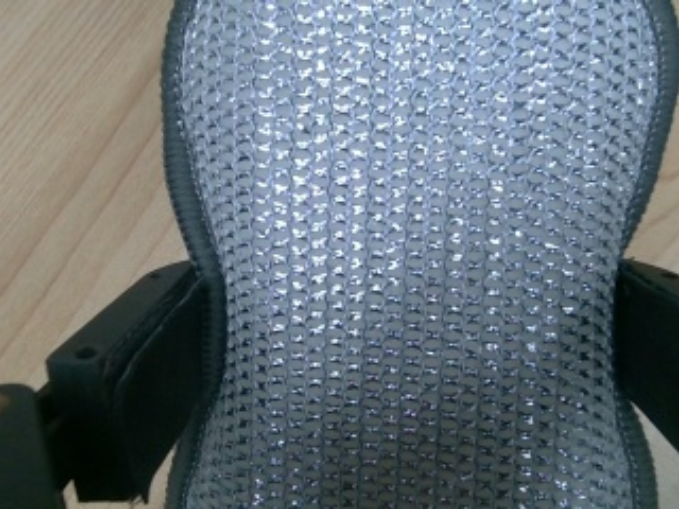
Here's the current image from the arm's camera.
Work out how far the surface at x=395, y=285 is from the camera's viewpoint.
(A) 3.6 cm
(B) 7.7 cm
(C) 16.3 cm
B

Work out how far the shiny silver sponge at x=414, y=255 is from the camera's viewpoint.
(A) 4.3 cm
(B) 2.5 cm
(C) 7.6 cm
C

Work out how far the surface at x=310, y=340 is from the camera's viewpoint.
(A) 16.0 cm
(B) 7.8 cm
B

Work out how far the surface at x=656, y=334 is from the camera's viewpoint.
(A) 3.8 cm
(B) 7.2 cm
B

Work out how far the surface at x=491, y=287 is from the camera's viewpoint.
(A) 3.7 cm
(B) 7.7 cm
B

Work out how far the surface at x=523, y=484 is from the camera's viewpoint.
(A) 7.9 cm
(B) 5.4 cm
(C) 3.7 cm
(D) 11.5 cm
A

